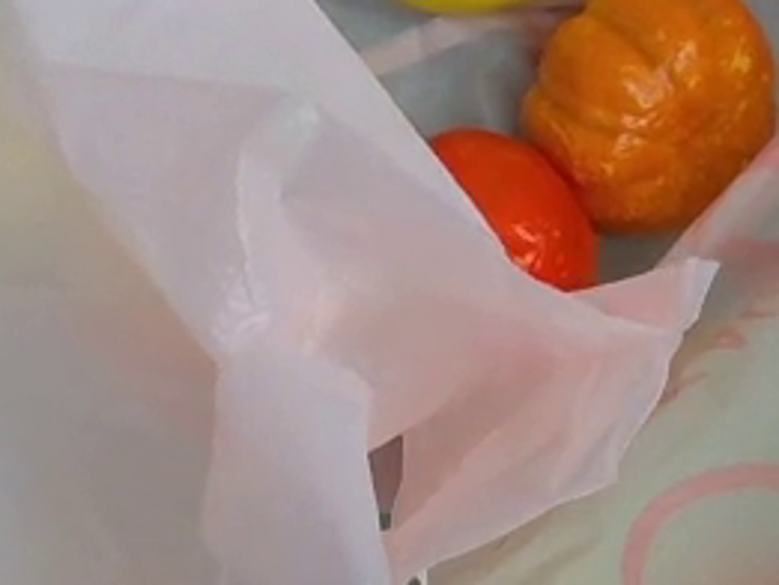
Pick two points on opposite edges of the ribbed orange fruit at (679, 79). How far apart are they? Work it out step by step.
True span: about 7.2 cm
Endpoints: (565, 169), (756, 20)
Span in pixels = sqrt((756 - 565)^2 + (169 - 20)^2) = 242 px
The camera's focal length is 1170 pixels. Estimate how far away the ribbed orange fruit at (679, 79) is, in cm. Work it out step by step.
Depth = focal length * true span / span in pixels = 1170 * 7.2 / 242 = 34.8 cm
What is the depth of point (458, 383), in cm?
14.3
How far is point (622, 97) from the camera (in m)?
0.345
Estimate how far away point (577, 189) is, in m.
0.354
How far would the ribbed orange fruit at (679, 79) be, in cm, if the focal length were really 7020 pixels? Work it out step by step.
Depth = focal length * true span / span in pixels = 7020 * 7.2 / 242 = 208.9 cm
